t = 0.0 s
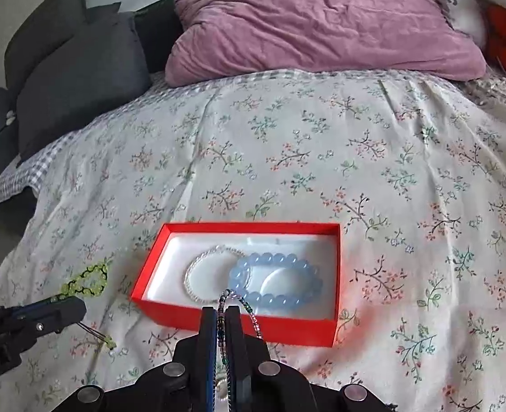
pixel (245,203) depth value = 14 inches
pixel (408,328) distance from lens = 8 inches
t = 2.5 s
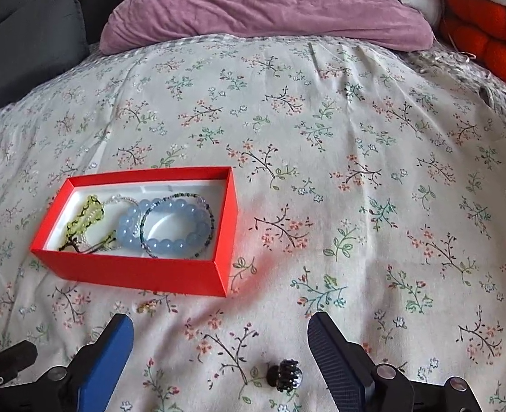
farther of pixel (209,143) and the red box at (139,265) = Pixel (209,143)
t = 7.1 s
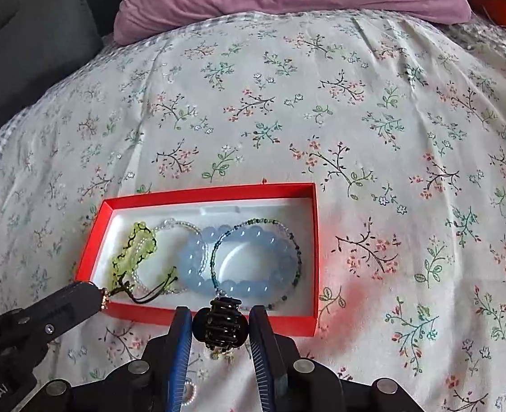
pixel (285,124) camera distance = 11 inches
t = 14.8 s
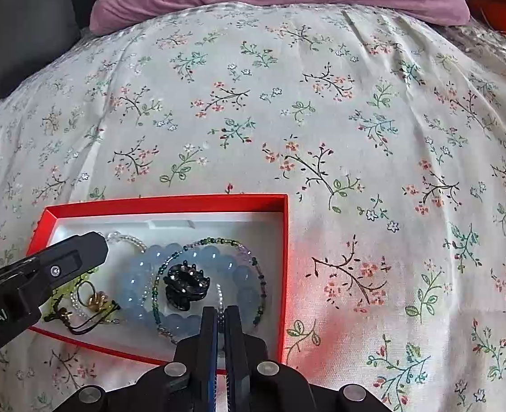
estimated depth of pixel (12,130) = 14 inches
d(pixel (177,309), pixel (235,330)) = 2 inches
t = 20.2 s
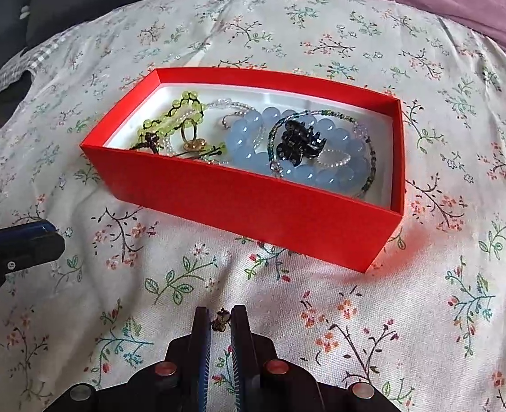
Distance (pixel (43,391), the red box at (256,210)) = 7 inches
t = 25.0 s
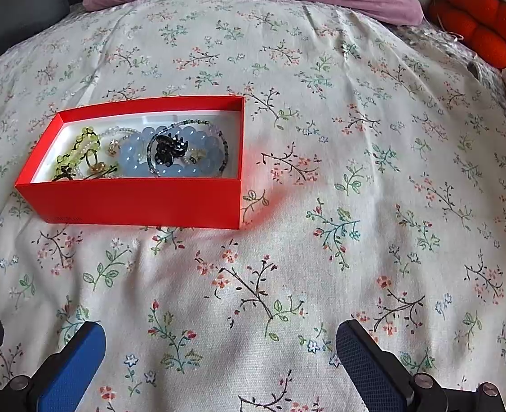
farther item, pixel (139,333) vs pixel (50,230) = Pixel (50,230)
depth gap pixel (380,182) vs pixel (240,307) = 3 inches
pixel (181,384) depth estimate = 6 inches
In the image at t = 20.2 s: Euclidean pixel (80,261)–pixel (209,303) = 4 inches
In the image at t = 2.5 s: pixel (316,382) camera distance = 7 inches
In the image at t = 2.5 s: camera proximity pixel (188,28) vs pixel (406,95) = Pixel (406,95)
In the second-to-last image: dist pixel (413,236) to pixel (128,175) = 7 inches
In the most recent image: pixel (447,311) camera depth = 7 inches
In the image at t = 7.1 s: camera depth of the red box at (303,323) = 6 inches
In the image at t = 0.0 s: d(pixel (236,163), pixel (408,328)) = 12 inches
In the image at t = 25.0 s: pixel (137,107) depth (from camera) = 9 inches
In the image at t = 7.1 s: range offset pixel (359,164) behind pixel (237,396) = 3 inches
